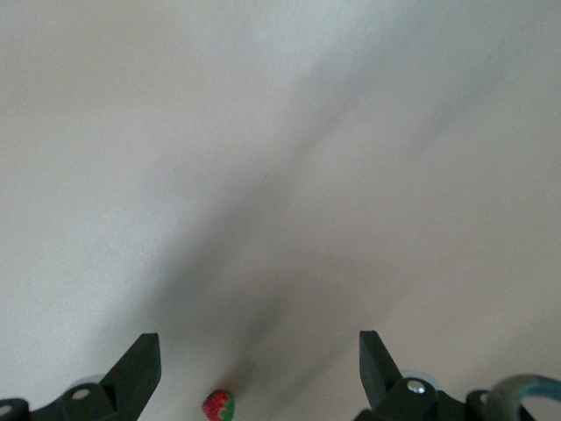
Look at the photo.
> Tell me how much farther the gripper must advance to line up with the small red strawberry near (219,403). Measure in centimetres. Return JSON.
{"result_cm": 16.5}
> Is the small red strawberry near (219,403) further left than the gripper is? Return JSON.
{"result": true}
